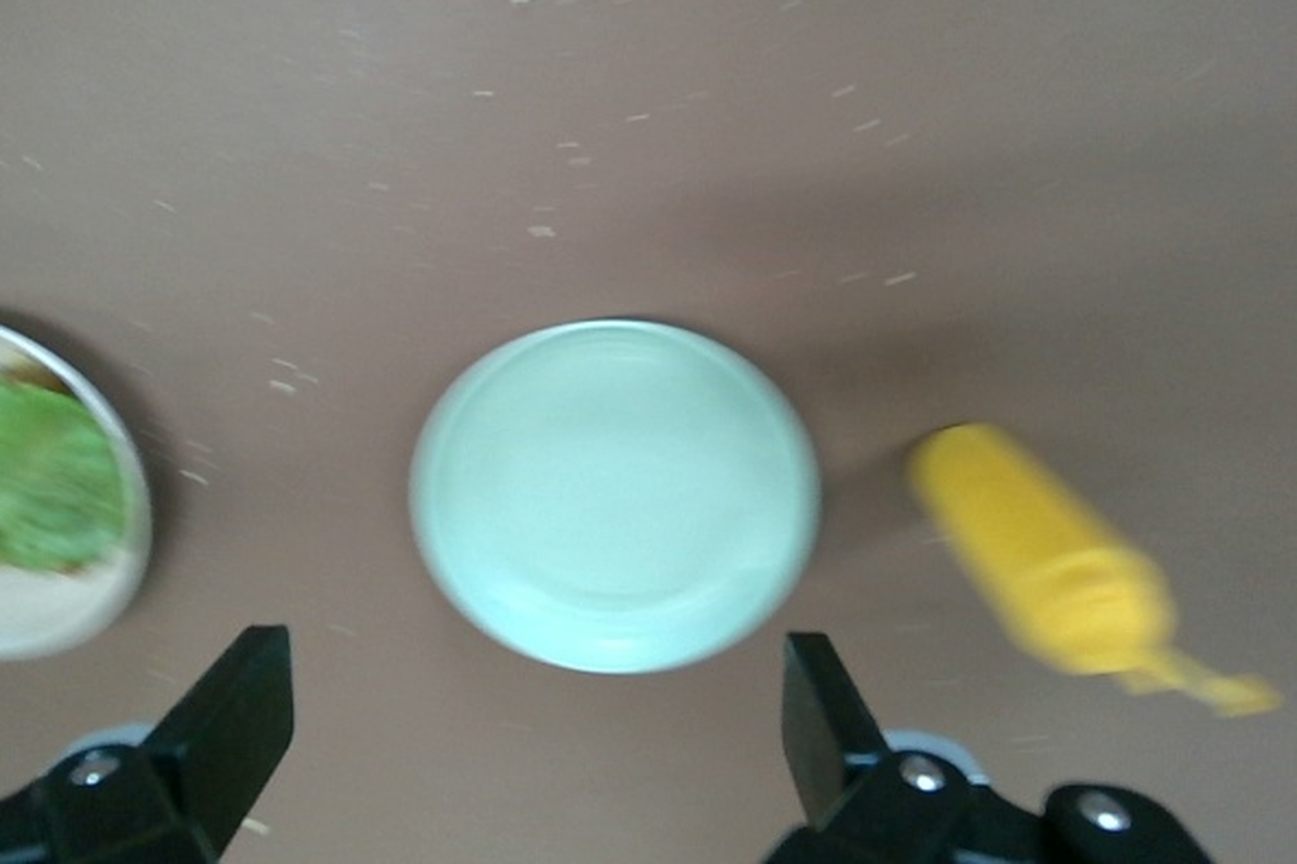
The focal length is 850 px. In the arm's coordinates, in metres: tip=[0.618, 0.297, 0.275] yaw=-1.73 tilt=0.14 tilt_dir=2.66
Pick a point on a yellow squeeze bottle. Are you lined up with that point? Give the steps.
Yellow squeeze bottle: pixel (1081, 600)
Going straight down, the gripper lands at: (598, 334)
Error right in the image ≈ 0.172 m
Error up in the image ≈ -0.063 m
Image right, in the arm's axes = (cos(yaw), sin(yaw)) = (cos(-1.73), sin(-1.73)) = (-0.159, -0.987)
Image up, in the arm's axes = (-sin(yaw), cos(yaw)) = (0.987, -0.159)
Move = error right * image right + error up * image up = 0.172 * (-0.159, -0.987) + (-0.063) * (0.987, -0.159) = (-0.090, -0.160) m
Goal = tip + move = (0.618, 0.297) + (-0.090, -0.160) = (0.528, 0.137) m
Length of the move = sqrt((-0.090)^2 + (-0.160)^2) = 0.184 m
Lined up (within 0.02 m)? 0.184 >= 0.02, so no
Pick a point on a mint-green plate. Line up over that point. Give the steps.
Mint-green plate: pixel (620, 482)
Going straight down, the gripper lands at: (598, 334)
Error right in the image ≈ 0.009 m
Error up in the image ≈ -0.086 m
Image right, in the arm's axes = (cos(yaw), sin(yaw)) = (cos(-1.73), sin(-1.73)) = (-0.159, -0.987)
Image up, in the arm's axes = (-sin(yaw), cos(yaw)) = (0.987, -0.159)
Move = error right * image right + error up * image up = 0.009 * (-0.159, -0.987) + (-0.086) * (0.987, -0.159) = (-0.086, 0.005) m
Goal = tip + move = (0.618, 0.297) + (-0.086, 0.005) = (0.532, 0.302) m
Length of the move = sqrt((-0.086)^2 + 0.005^2) = 0.086 m
Lined up already (within 0.02 m)? 0.086 >= 0.02, so no
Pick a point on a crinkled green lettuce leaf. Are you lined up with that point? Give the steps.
Crinkled green lettuce leaf: pixel (7, 469)
Going straight down, the gripper lands at: (598, 334)
Error right in the image ≈ -0.315 m
Error up in the image ≈ -0.074 m
Image right, in the arm's axes = (cos(yaw), sin(yaw)) = (cos(-1.73), sin(-1.73)) = (-0.159, -0.987)
Image up, in the arm's axes = (-sin(yaw), cos(yaw)) = (0.987, -0.159)
Move = error right * image right + error up * image up = -0.315 * (-0.159, -0.987) + (-0.074) * (0.987, -0.159) = (-0.023, 0.323) m
Goal = tip + move = (0.618, 0.297) + (-0.023, 0.323) = (0.595, 0.620) m
Length of the move = sqrt((-0.023)^2 + 0.323^2) = 0.324 m
Lined up (within 0.02 m)? 0.324 >= 0.02, so no
